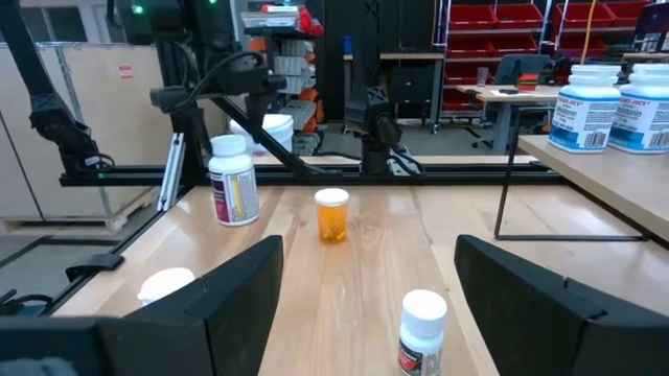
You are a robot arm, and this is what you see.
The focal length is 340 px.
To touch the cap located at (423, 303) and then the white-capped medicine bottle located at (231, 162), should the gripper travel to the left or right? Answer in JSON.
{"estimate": "left"}

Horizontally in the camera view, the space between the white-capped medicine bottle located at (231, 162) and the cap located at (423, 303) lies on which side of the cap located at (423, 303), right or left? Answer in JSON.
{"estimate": "left"}

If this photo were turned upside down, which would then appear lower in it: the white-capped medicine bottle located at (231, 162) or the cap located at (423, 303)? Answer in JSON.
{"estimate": "the white-capped medicine bottle"}

